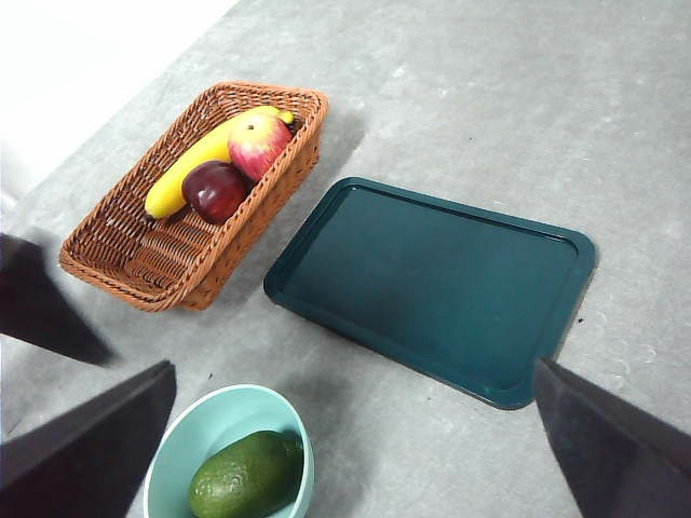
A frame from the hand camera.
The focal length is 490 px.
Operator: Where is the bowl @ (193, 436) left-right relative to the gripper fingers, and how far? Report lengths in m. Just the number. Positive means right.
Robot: -0.119
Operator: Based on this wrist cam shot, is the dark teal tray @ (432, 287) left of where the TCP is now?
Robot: no
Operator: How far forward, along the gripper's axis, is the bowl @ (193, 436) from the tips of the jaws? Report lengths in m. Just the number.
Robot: 0.185
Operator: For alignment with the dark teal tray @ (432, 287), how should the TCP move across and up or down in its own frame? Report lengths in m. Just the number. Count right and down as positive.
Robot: [0.068, 0.105]
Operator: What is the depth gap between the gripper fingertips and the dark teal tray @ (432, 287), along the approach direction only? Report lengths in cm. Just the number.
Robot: 28.0
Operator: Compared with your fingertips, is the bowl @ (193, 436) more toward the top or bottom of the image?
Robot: bottom
